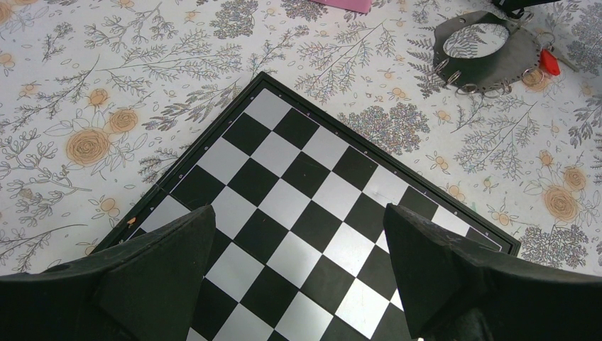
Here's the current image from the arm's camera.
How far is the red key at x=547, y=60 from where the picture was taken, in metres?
about 0.413 m
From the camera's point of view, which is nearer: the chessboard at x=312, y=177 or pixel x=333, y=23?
the chessboard at x=312, y=177
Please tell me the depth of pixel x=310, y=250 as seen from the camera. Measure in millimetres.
about 270 mm
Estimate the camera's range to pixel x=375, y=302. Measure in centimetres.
about 26.2 cm
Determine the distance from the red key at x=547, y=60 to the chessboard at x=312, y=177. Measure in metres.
about 0.382 m
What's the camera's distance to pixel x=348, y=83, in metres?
about 0.360 m
